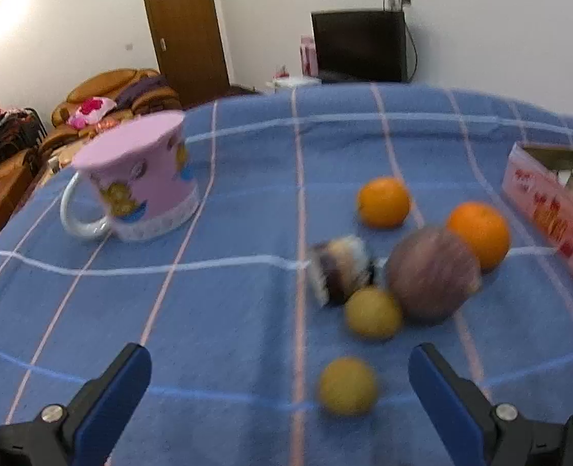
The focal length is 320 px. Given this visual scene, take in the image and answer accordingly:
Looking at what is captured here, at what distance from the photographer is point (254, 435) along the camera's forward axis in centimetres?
11.6

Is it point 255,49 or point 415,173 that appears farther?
point 255,49

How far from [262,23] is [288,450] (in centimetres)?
343.9

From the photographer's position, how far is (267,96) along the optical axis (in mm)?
329

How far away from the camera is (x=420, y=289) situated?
136 millimetres

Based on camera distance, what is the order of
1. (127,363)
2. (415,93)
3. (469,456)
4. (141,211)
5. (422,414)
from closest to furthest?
1. (469,456)
2. (127,363)
3. (422,414)
4. (141,211)
5. (415,93)

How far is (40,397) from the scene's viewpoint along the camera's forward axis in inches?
4.91

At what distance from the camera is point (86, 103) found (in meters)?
2.658

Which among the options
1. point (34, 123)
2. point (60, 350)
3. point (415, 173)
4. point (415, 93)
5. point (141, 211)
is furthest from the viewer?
point (34, 123)

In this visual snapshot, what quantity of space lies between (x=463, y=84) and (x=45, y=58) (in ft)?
14.107

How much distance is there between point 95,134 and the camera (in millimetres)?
1716

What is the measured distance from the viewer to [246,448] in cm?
11.1

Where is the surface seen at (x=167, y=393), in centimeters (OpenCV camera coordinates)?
(-5.9, 7.9, 13.3)

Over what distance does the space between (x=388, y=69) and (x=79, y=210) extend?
1.617 metres

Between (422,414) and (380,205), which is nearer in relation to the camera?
(422,414)

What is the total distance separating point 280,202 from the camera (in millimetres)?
257

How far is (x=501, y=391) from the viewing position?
0.112 meters

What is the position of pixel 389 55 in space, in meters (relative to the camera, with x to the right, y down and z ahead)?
(0.533, -0.926, 1.376)

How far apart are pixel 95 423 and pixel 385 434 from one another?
0.114m

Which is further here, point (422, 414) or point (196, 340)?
point (196, 340)

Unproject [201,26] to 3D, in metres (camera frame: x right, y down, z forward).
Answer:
(-1.096, -2.796, 3.423)

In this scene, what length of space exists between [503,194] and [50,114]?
444.2 centimetres

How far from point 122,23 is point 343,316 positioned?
4349 mm
